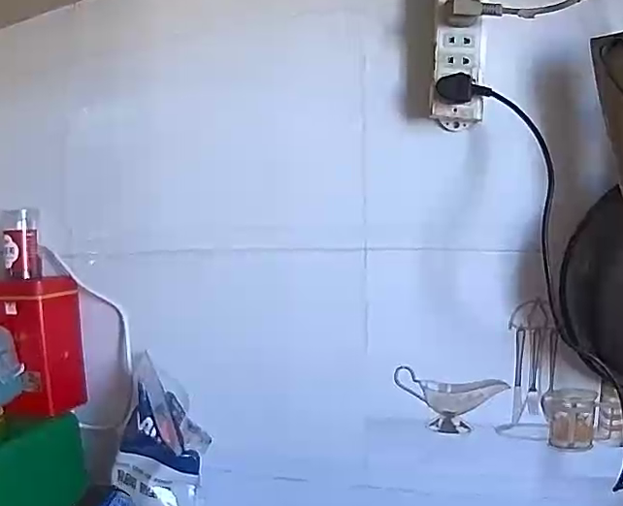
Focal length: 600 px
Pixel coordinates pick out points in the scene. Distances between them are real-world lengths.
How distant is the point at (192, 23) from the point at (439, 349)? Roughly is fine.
Somewhere around 21 inches.

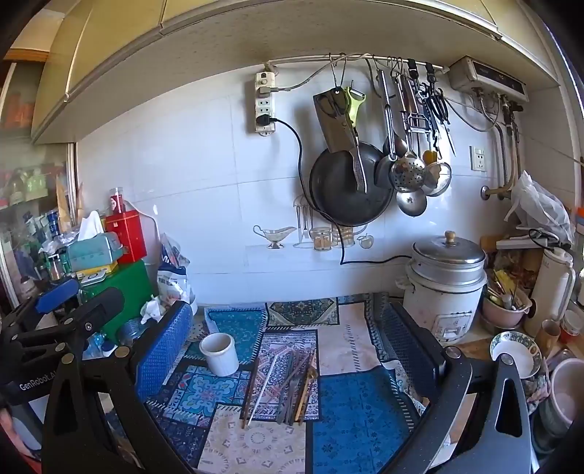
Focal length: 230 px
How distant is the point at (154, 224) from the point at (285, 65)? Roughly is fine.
Somewhere around 28 inches.

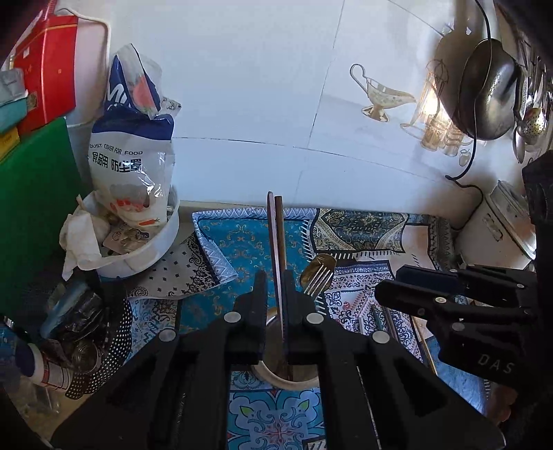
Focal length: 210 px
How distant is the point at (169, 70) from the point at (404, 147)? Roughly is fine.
Somewhere around 16 inches.

